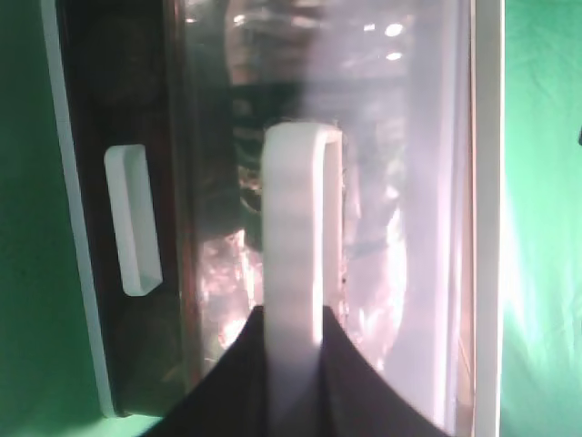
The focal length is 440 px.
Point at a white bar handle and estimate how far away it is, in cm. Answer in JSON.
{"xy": [125, 164], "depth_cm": 29.7}
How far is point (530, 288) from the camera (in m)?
0.49
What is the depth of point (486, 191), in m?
0.27
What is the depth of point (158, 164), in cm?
31.1
